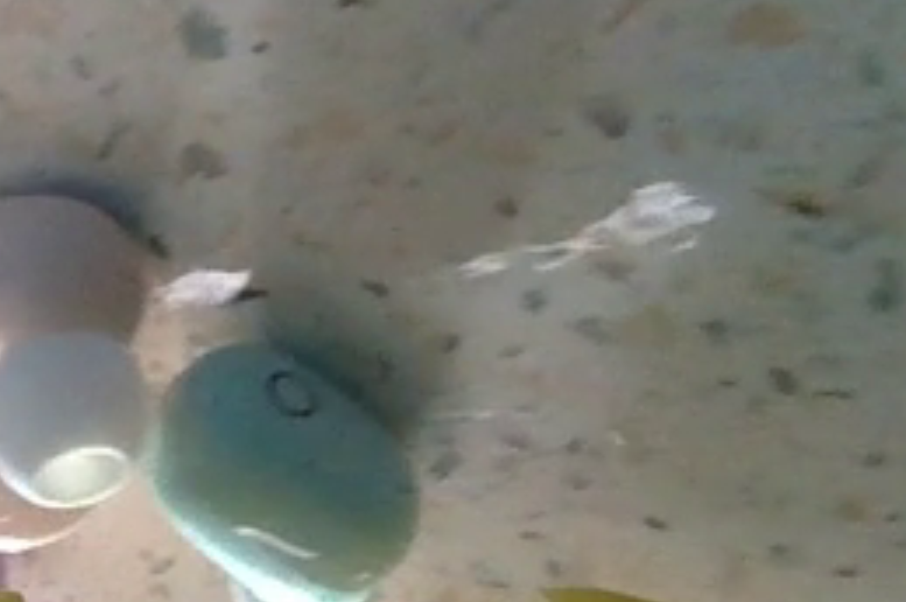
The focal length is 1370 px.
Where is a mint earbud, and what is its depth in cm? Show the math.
Position in the image: (285, 484)
Edge pixels: (200, 553), (381, 421)
Apparent span = √((381 - 200)² + (553 - 421)²) = 224 px
True span ≈ 1.6 cm
Depth = focal length · true span / apparent span = 1370 · 1.6 / 224 = 9.8 cm
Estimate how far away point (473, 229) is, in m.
0.09
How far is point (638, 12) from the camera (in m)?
0.08
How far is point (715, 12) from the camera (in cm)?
8.1
